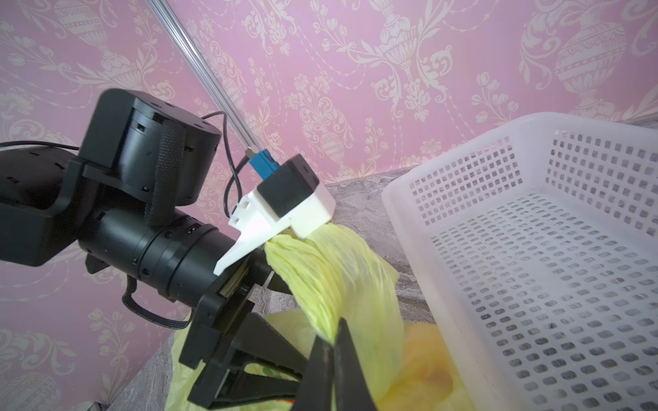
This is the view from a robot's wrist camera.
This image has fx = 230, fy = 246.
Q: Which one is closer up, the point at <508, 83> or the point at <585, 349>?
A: The point at <585, 349>
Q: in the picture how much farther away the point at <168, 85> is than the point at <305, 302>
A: 60.0 centimeters
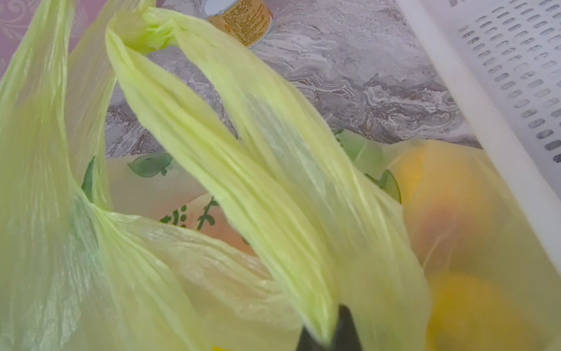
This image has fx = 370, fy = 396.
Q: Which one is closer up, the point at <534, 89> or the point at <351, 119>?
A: The point at <534, 89>
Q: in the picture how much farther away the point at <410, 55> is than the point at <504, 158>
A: 19.0 centimeters
